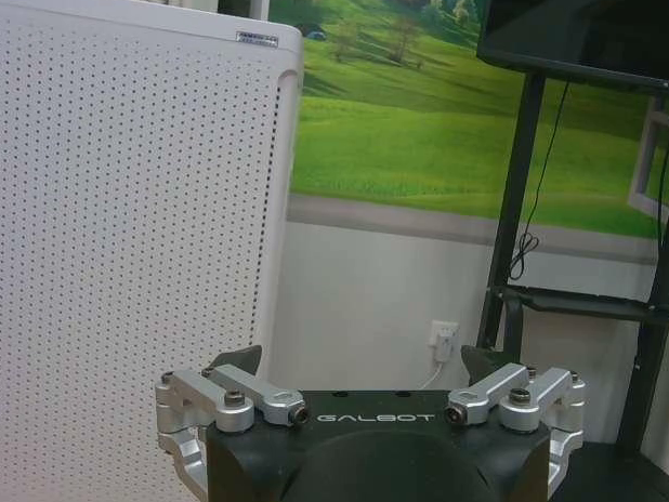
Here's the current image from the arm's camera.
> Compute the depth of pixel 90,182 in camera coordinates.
~728 millimetres
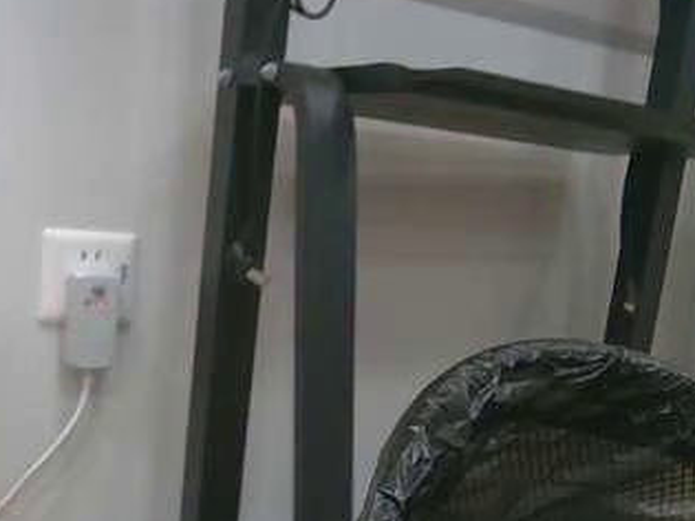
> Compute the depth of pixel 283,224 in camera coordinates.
~871 millimetres
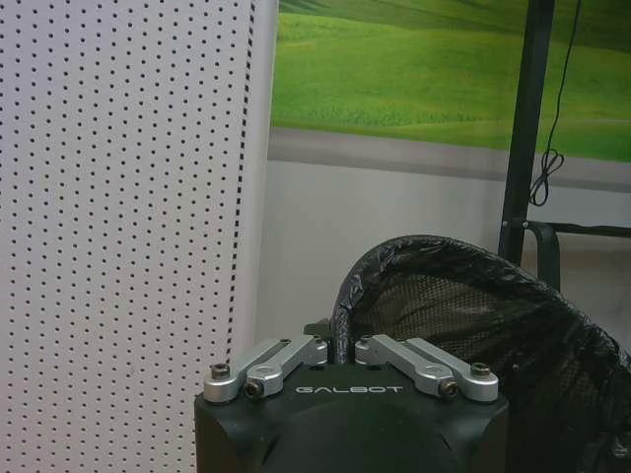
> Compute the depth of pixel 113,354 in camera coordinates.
~473 millimetres
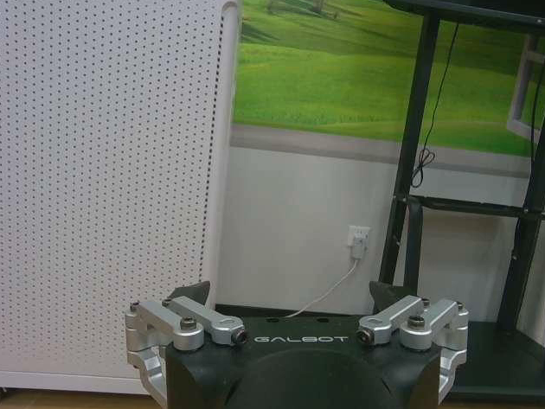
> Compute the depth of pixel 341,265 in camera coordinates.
~1354 millimetres
